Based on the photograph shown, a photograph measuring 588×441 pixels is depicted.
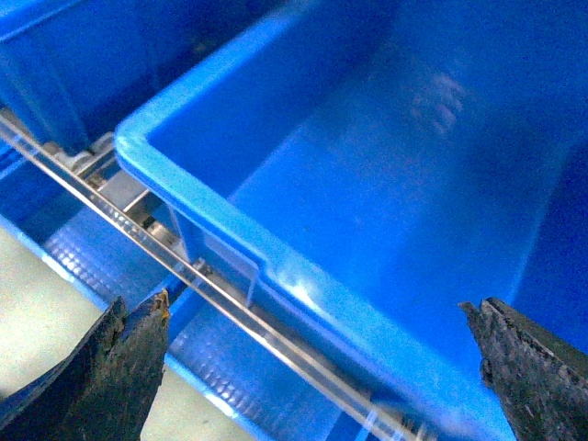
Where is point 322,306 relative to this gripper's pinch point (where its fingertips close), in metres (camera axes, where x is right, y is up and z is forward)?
(0.005, -0.014, 0.064)

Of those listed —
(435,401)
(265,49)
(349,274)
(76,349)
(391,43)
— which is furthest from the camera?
(391,43)

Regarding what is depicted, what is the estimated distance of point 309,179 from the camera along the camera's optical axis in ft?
1.35

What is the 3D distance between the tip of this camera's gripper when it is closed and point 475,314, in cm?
4.5

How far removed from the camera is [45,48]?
28.6 centimetres

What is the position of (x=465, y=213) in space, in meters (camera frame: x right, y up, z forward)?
(0.204, 0.014, 0.435)

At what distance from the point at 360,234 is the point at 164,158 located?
25.4cm

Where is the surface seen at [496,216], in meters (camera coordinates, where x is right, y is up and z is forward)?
(0.246, 0.010, 0.442)

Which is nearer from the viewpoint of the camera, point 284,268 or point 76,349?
point 76,349

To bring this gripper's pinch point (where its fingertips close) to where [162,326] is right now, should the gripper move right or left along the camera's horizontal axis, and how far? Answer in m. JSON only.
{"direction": "left", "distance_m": 0.043}

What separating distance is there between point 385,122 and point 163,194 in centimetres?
36.0

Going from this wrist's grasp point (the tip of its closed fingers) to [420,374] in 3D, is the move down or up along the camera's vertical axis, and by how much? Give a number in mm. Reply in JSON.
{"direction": "down", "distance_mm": 42}

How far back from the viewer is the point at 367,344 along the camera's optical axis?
160mm

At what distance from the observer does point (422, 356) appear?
0.16 metres

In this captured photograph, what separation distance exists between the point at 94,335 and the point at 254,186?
0.32m

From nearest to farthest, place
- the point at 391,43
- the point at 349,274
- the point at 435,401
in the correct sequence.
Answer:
the point at 435,401 → the point at 349,274 → the point at 391,43

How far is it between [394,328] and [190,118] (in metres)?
0.17

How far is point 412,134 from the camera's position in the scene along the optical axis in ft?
1.55

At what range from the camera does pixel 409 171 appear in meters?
0.45

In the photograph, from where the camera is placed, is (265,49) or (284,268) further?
(265,49)

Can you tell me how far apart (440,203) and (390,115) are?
134 millimetres

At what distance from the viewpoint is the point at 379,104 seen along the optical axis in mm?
482

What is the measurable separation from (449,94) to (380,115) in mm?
120

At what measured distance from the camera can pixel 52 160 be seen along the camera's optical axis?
1.172 feet

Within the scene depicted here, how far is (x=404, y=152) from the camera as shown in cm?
45.8

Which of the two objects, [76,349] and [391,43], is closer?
[76,349]

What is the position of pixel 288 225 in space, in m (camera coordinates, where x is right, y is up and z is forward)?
(-0.006, -0.001, 0.384)
